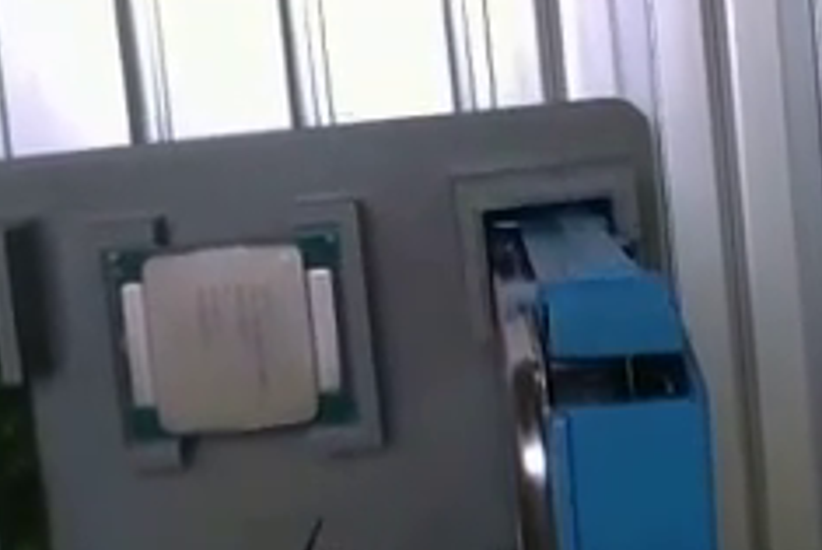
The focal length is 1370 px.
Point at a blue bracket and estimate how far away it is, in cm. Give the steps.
Location: (631, 436)
Opposite edges: (550, 414), (702, 394)
Size in the image = √((702 − 550)² + (414 − 394)²) = 153 px
Actual size ≈ 2.0 cm
Depth = focal length × actual size ÷ size in the image = 1370 × 2.0 ÷ 153 = 17.9 cm
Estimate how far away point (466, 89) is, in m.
0.333
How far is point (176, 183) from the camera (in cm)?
32.6
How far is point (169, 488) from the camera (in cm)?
33.1
